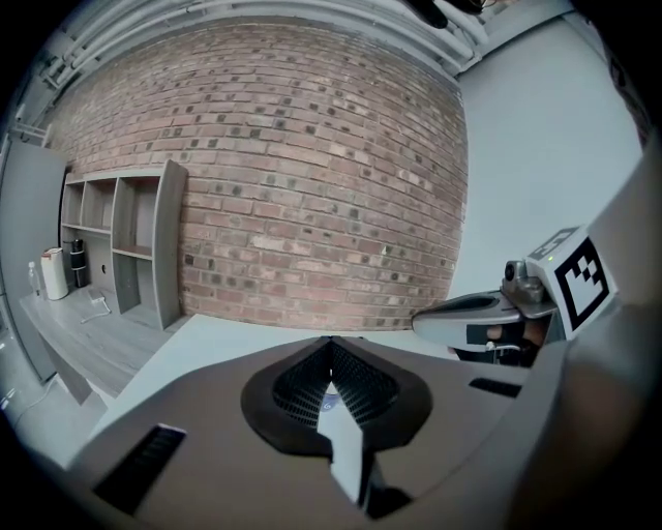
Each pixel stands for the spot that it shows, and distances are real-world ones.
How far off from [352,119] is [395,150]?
22.9cm

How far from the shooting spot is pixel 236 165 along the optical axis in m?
0.460

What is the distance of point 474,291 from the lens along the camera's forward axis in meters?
0.651

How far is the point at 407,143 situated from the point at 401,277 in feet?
2.082

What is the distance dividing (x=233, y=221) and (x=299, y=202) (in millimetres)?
249

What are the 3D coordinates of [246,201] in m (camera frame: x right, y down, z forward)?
(-0.294, -0.220, 0.496)

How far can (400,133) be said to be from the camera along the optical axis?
0.559 meters

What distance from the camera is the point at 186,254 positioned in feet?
1.567

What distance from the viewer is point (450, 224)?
2.322 ft

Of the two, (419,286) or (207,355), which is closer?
(207,355)

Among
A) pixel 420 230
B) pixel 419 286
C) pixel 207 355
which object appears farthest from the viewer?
pixel 419 286

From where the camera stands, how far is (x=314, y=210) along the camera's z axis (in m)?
0.556

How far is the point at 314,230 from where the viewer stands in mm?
569

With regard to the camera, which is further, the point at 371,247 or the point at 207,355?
the point at 371,247

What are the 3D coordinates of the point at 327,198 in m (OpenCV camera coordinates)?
(-0.009, -0.242, 0.556)

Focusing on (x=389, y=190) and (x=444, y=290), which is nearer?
(x=389, y=190)

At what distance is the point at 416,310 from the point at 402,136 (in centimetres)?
86.8

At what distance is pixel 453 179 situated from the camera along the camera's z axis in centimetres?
66.5

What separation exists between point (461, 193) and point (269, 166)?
991 millimetres

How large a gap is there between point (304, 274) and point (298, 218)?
0.691ft

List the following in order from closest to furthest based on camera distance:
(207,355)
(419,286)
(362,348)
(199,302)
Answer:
(362,348), (207,355), (199,302), (419,286)

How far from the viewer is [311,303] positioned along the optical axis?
62.4 cm

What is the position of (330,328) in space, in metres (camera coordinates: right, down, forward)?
(0.003, 0.291, 0.666)
